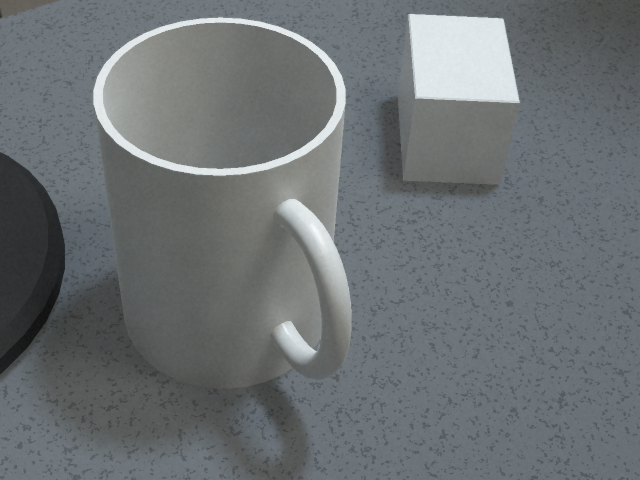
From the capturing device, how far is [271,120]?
0.395 meters

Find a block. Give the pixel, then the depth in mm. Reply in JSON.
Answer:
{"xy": [456, 99], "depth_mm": 442}

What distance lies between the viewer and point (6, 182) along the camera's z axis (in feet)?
1.438

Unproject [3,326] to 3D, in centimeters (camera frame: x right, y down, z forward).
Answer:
(-11.9, 3.3, 38.5)

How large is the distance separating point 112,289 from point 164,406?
0.207ft

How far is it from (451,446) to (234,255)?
11.3cm

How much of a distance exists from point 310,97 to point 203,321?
90 millimetres

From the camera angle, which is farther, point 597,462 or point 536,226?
point 536,226

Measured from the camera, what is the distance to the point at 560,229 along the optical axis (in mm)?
460

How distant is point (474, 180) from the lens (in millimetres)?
476

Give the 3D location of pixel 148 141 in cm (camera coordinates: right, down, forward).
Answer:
(-6.5, -3.7, 38.8)

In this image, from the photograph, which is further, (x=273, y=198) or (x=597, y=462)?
(x=597, y=462)

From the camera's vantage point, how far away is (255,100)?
39.1 centimetres

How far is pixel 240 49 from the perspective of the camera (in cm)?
37.5

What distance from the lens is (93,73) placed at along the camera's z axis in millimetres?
521

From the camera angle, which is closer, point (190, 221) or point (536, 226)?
point (190, 221)

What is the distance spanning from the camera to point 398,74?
1.749 ft

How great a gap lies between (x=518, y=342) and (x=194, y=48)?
173 mm
